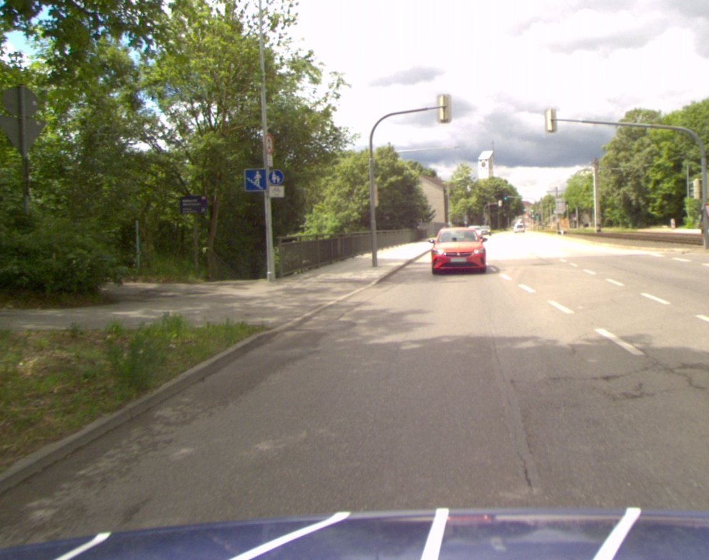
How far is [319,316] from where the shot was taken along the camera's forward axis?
10.9 meters

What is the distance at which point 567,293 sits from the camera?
560 inches

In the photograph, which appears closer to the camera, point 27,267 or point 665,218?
point 27,267

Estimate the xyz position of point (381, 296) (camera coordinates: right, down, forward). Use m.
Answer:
(0.77, 0.37, 13.56)

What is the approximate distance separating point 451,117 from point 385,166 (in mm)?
29547

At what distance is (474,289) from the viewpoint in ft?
53.3

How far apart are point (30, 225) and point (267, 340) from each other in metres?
6.01

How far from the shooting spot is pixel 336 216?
49.9 meters

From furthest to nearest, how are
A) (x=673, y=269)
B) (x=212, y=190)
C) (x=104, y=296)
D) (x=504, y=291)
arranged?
(x=673, y=269), (x=212, y=190), (x=504, y=291), (x=104, y=296)

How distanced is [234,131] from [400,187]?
108 ft

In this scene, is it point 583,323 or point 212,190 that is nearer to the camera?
point 583,323

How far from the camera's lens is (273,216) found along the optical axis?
21.0 metres

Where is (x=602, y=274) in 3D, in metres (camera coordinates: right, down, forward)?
(8.78, -0.15, 18.72)

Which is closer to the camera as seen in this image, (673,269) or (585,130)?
(673,269)

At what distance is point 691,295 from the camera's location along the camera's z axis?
12548 millimetres

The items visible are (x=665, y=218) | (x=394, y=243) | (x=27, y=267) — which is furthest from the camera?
(x=665, y=218)

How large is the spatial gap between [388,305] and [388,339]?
3589mm

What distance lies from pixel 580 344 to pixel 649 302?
5.00 metres

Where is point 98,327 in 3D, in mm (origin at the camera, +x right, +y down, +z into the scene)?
(-3942, 706, 9913)

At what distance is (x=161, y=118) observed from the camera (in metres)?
20.3

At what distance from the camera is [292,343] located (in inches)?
347

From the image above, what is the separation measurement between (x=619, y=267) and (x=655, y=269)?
1739 millimetres

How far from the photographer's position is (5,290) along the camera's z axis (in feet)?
36.3
